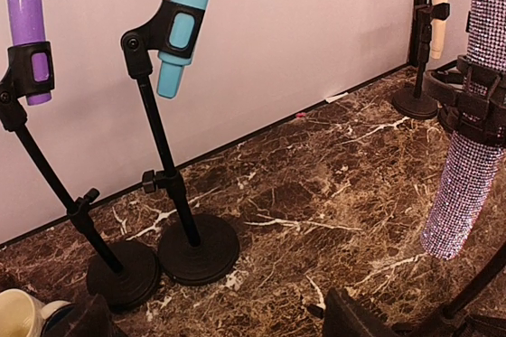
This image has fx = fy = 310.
If the cream mug at 14,318 is struck on the side facing toward the glittery microphone at 473,161, which way does it get knocked from the camera's view, left or right?
Left.

Pulled directly away from the camera, would the cream mug at 14,318 lead the way ahead of the glittery microphone at 473,161?
Yes.

If the cream mug at 14,318 and the glittery microphone at 473,161 exchange spots in this image, where does the glittery microphone at 473,161 sit relative to the cream mug at 14,318, left or right?
Left.

A laser rangefinder at the camera fires one pulse that strikes both the cream mug at 14,318 and the glittery microphone at 473,161. Does the reflection off the cream mug at 14,318 come back earlier?
No.

